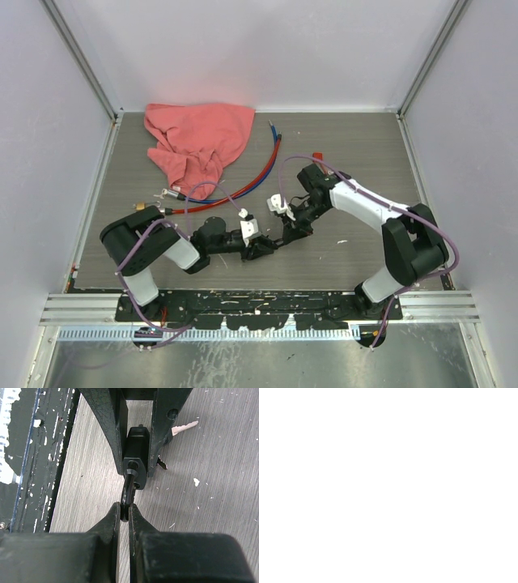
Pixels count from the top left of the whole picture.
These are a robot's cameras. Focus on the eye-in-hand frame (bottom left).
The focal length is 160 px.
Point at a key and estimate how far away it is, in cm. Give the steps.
Location: (184, 427)
Edge pixels: (171, 432), (196, 420)
Apparent size = √((196 - 171)² + (432 - 420)²) = 28 px
Actual size ≈ 3.4 cm
Distance from the camera = focal length × actual size / apparent size = 160 × 3.4 / 28 = 19.4 cm
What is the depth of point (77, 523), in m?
0.238
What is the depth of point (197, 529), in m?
0.204
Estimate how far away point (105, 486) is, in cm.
22.9
